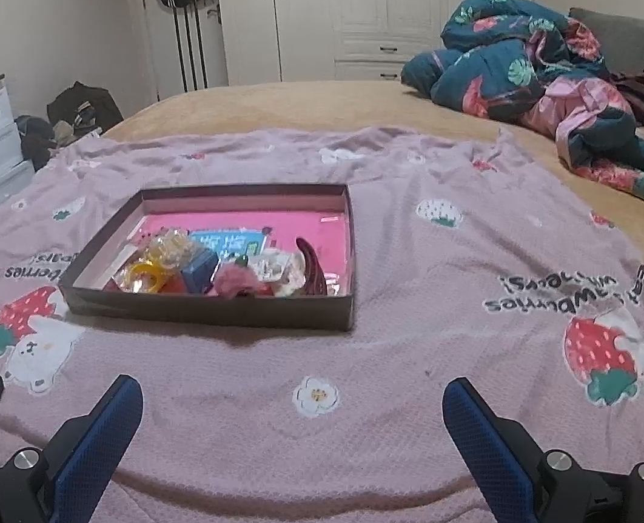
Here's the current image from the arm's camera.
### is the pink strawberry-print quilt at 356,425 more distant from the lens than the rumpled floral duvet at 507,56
No

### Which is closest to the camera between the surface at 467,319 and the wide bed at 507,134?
surface at 467,319

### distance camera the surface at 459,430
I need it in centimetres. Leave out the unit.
9.8

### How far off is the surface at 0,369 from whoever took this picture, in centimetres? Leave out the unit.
25.0

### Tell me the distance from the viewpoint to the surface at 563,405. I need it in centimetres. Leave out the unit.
22.7

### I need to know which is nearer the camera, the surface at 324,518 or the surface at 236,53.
surface at 324,518

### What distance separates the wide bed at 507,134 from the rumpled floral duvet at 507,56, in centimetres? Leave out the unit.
48.2

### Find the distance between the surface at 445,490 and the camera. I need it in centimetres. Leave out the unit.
18.7

